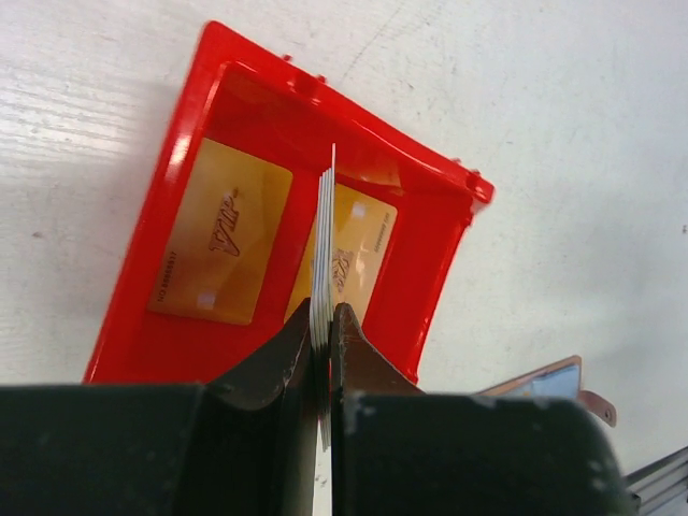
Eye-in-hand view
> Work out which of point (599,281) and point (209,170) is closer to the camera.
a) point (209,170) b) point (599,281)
a) point (209,170)
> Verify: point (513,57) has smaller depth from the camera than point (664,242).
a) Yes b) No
a) Yes
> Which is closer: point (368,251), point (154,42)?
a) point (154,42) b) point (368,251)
a) point (154,42)
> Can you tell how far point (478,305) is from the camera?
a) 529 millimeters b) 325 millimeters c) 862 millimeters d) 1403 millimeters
b) 325 millimeters
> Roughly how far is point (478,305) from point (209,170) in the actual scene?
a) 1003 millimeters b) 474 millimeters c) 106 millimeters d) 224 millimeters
d) 224 millimeters
